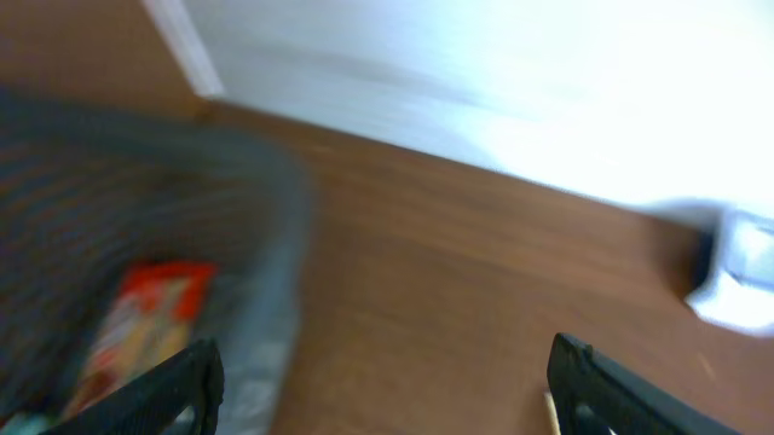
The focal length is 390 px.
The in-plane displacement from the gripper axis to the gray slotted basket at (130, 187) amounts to 23.7 cm to the left and 6.0 cm down.
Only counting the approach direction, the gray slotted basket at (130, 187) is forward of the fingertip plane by 26.2 cm.
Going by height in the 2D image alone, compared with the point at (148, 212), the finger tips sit lower.
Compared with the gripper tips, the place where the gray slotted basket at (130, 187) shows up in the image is higher.
